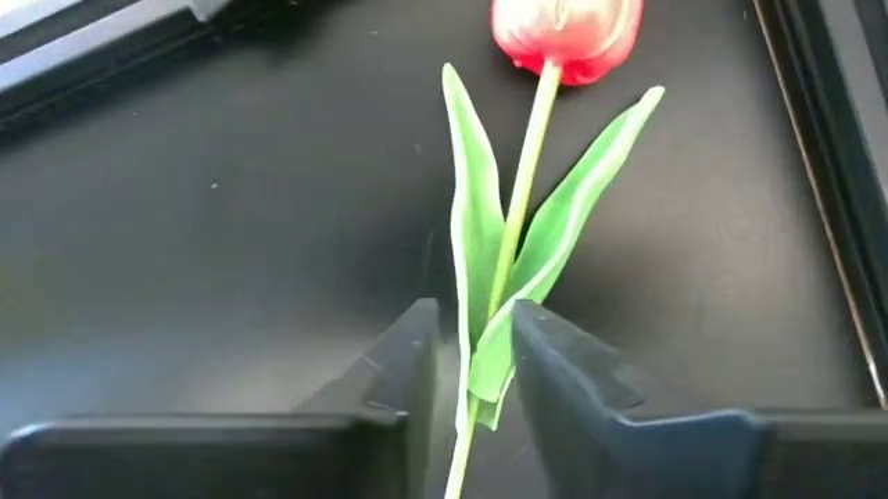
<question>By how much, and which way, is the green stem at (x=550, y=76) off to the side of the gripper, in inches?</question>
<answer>Roughly 0.7 inches to the right.</answer>
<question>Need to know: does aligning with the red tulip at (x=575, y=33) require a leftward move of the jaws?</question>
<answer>no</answer>
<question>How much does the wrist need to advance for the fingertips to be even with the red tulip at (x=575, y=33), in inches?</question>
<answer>0.7 inches forward.</answer>
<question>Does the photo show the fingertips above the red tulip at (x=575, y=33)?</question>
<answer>No.</answer>
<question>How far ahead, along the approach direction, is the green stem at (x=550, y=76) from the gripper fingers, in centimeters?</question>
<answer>2.4 centimeters from the fingertips.</answer>
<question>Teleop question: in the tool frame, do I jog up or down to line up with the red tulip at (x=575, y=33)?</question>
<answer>Move up.</answer>
